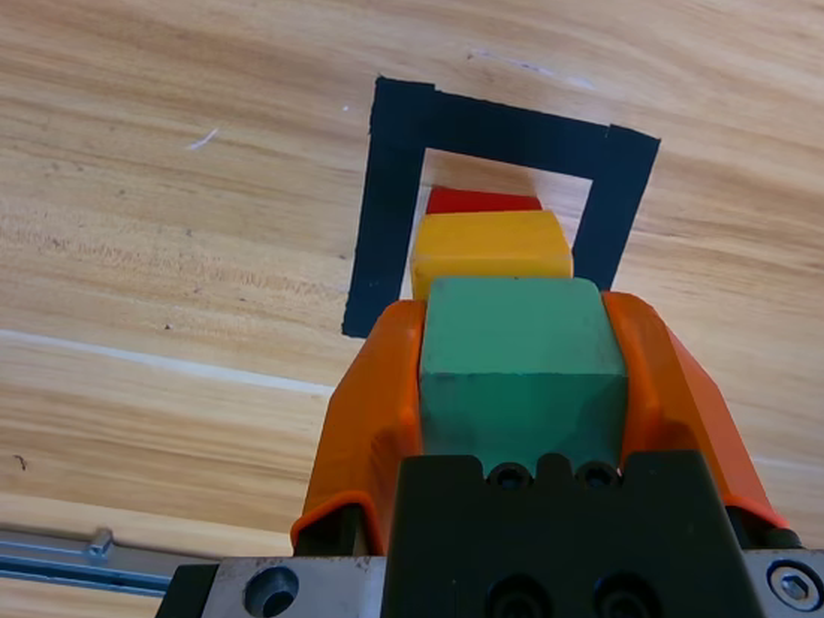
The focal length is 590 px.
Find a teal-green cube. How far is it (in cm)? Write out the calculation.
Pixel: (524, 377)
Edge pixels: (420, 374), (625, 374)
Apparent span = 625 - 420 = 205 px
Real span ≈ 3.9 cm
Depth = focal length · real span / apparent span = 590 · 3.9 / 205 = 11.2 cm
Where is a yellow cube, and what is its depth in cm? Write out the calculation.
Pixel: (486, 243)
Edge pixels: (412, 258), (563, 236)
Apparent span = √((563 - 412)² + (258 - 236)²) = 153 px
Real span ≈ 4.0 cm
Depth = focal length · real span / apparent span = 590 · 4.0 / 153 = 15.4 cm
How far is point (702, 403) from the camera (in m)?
0.100
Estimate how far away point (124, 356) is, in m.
0.246
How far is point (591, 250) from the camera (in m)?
0.229
